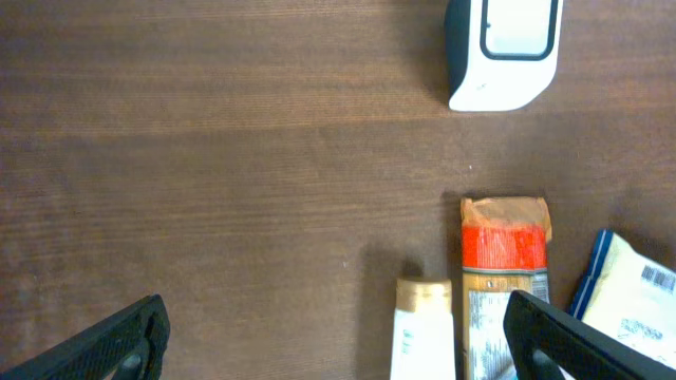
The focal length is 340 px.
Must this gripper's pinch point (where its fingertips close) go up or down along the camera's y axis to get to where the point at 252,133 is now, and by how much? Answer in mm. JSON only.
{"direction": "up", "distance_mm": 91}

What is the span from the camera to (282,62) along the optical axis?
0.351 meters

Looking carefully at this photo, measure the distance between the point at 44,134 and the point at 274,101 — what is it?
0.692 ft

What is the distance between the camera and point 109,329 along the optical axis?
0.075 metres

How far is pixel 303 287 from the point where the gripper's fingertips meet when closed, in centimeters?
23.6

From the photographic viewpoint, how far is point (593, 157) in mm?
383

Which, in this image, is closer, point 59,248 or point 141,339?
point 141,339

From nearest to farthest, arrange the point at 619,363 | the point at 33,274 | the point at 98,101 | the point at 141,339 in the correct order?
the point at 619,363 < the point at 141,339 < the point at 33,274 < the point at 98,101

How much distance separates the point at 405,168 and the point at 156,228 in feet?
0.802

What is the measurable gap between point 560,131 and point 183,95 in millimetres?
404

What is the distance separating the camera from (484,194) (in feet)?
1.180

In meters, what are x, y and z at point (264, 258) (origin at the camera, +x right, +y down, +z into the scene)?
(-0.070, 0.062, 0.321)

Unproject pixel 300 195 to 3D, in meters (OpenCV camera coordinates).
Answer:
(-0.038, 0.004, 0.334)

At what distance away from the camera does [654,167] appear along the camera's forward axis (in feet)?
1.285

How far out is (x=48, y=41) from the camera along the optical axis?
1.060ft

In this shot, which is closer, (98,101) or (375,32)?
(98,101)

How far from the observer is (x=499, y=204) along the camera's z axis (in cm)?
34.4

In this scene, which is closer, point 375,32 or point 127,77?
point 127,77

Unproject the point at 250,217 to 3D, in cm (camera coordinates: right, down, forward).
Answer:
(-8.4, 2.5, 32.5)

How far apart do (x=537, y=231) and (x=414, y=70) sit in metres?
0.207

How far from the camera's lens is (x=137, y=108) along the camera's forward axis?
1.068 ft

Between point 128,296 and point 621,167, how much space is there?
0.529m

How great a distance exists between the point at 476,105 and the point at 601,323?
0.249 m

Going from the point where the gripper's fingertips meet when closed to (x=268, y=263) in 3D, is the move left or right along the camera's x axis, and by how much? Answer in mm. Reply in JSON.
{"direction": "left", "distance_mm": 65}

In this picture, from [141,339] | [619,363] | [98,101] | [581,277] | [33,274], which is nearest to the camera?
[619,363]

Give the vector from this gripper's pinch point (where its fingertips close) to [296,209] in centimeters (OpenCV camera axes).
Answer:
(-4.1, -1.6, 23.6)

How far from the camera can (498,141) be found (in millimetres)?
370
